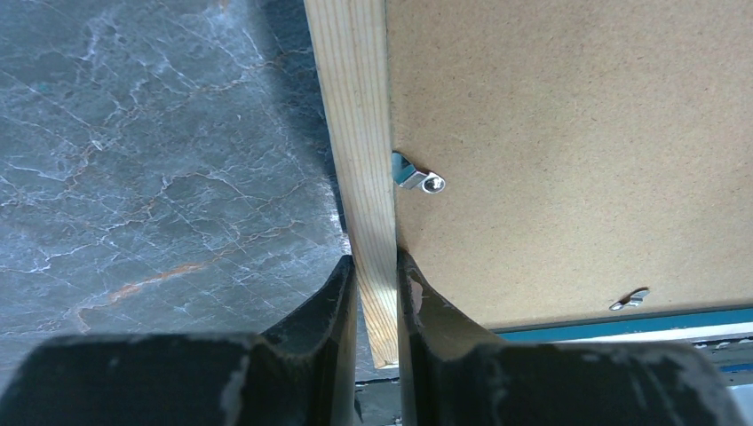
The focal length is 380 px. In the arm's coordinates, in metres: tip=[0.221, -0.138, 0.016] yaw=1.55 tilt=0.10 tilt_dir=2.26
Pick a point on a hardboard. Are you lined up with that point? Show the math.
Hardboard: at (571, 104)
Spot straight below the gripper: (377, 262)
Offset right in the picture ≈ 0.055 m
Offset up in the picture ≈ 0.065 m
Picture right, in the arm's axes = (cos(yaw), sin(yaw)) = (cos(1.55), sin(1.55)) = (0.021, 1.000)
Picture up, in the arm's axes = (-sin(yaw), cos(yaw)) = (-1.000, 0.021)
Move = offset right × picture right + offset up × picture up = 0.055 × (0.021, 1.000) + 0.065 × (-1.000, 0.021) = (-0.064, 0.056) m
New position = tip + move = (0.221, -0.138) + (-0.064, 0.056) = (0.157, -0.082) m
Length of the move = √((-0.064)² + 0.056²) = 0.085 m
Lined up (within 0.02 m)? 0.085 ≥ 0.02, so no
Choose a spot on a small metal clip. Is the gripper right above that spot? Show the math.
Small metal clip: at (634, 299)
Spot straight below the gripper: (377, 262)
Offset right in the picture ≈ 0.130 m
Offset up in the picture ≈ -0.048 m
Picture right, in the arm's axes = (cos(yaw), sin(yaw)) = (cos(1.55), sin(1.55)) = (0.021, 1.000)
Picture up, in the arm's axes = (-sin(yaw), cos(yaw)) = (-1.000, 0.021)
Move = offset right × picture right + offset up × picture up = 0.130 × (0.021, 1.000) + (-0.048) × (-1.000, 0.021) = (0.051, 0.129) m
New position = tip + move = (0.221, -0.138) + (0.051, 0.129) = (0.272, -0.009) m
Length of the move = √(0.051² + 0.129²) = 0.139 m
Lined up (within 0.02 m)? 0.139 ≥ 0.02, so no
